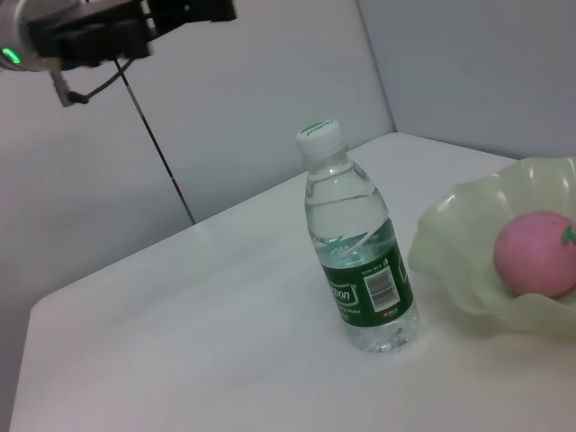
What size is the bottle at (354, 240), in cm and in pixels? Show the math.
Real span ≈ 17.7 cm
Edges: (313, 124), (393, 347)
Span in pixels = √((393 − 313)² + (347 − 124)²) = 237 px
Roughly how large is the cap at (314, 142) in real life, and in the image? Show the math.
Real span ≈ 3.0 cm
Edges: (298, 148), (341, 133)
Span in pixels = √((341 − 298)² + (148 − 133)²) = 46 px
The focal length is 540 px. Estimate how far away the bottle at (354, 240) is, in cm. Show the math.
Depth = focal length × real span ÷ span in pixels = 540 × 17.7 ÷ 237 = 40.3 cm
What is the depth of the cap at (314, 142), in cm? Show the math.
Depth = focal length × real span ÷ span in pixels = 540 × 3.0 ÷ 46 = 35.2 cm
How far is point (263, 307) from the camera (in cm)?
53.7
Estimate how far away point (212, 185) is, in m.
0.834
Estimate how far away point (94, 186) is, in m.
0.771
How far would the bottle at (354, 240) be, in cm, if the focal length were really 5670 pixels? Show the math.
Depth = focal length × real span ÷ span in pixels = 5670 × 17.7 ÷ 237 = 423.5 cm
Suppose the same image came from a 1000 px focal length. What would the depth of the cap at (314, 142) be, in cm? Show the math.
Depth = focal length × real span ÷ span in pixels = 1000 × 3.0 ÷ 46 = 65.2 cm
